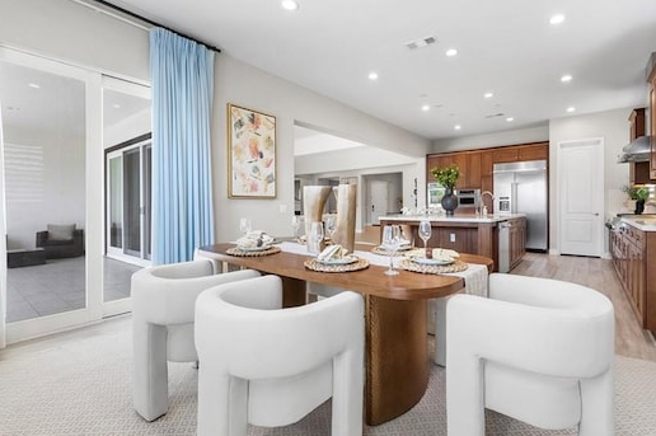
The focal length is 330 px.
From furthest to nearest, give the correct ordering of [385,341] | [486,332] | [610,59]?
[610,59] → [385,341] → [486,332]

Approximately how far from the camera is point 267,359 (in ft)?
3.47

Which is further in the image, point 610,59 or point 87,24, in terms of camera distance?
point 610,59

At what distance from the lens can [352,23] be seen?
322 centimetres

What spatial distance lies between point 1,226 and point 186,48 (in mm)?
2162

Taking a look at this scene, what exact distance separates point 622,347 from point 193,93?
14.2ft

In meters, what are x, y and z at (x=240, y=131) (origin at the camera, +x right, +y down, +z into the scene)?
(-0.99, -1.00, 4.01)

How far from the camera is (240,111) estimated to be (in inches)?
158

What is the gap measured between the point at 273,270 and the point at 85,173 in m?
2.34

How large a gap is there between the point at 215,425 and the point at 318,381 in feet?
1.17

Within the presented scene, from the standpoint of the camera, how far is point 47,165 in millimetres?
2968

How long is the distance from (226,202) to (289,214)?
0.92m

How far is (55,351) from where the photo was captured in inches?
101

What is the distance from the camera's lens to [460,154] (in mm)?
7690

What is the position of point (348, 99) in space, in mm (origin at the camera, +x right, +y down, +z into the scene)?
(370, -1917, 5435)

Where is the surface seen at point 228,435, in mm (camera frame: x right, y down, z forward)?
(-319, 709, 1099)

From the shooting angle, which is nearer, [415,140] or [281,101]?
[281,101]

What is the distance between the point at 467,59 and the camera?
12.7 feet

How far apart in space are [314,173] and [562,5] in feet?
26.3

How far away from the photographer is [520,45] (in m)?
3.48

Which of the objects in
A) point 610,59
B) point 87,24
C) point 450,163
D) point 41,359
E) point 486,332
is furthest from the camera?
point 450,163

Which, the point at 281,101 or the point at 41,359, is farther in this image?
the point at 281,101

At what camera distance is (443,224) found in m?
4.52
